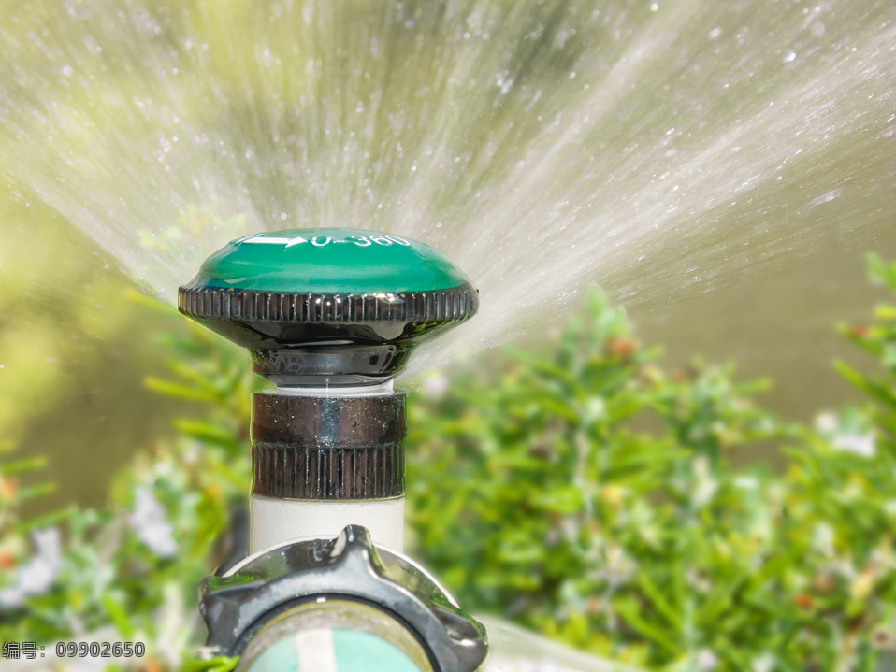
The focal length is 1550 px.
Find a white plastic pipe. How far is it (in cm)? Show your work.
Location: (324, 521)
Endpoints: (250, 521), (403, 520)
Span in pixels = sqrt((403 - 250)^2 + (521 - 520)^2) = 153 px
Actual span ≈ 2.7 cm
Distance = focal length * actual span / span in pixels = 1550 * 2.7 / 153 = 27.4 cm
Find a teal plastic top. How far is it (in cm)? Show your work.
Location: (328, 264)
Endpoints: (205, 262), (465, 276)
Span in pixels = sqrt((465 - 205)^2 + (276 - 262)^2) = 260 px
Actual span ≈ 4.4 cm
Distance = focal length * actual span / span in pixels = 1550 * 4.4 / 260 = 26.2 cm
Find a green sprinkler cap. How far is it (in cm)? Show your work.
Location: (327, 302)
Endpoints: (179, 302), (477, 302)
Span in pixels = 477 - 179 = 298 px
Actual span ≈ 5.1 cm
Distance = focal length * actual span / span in pixels = 1550 * 5.1 / 298 = 26.5 cm
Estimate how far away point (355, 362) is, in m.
0.273
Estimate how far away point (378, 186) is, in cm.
33.0
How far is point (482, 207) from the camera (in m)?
0.331
